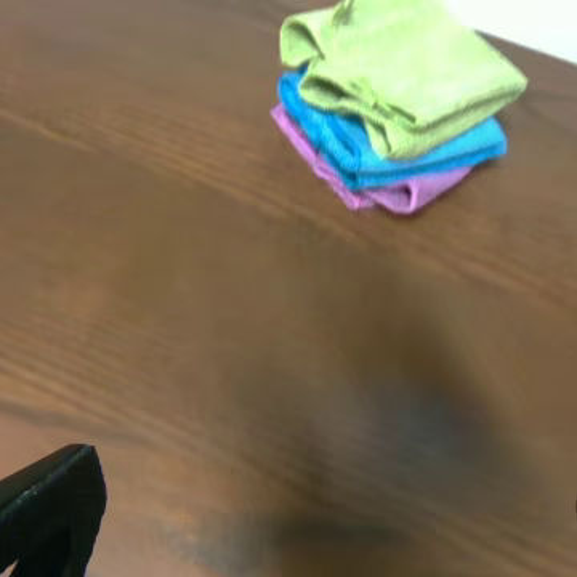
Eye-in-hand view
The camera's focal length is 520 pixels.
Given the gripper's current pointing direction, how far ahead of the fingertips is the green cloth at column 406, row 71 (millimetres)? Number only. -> 306
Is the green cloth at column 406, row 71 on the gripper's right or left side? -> right
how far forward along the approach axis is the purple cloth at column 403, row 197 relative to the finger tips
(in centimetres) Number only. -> 30.3
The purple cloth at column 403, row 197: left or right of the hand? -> right
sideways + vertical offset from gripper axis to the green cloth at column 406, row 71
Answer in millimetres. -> 46 right; 50 up
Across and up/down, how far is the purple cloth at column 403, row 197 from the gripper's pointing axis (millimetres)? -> 49 right; 36 down
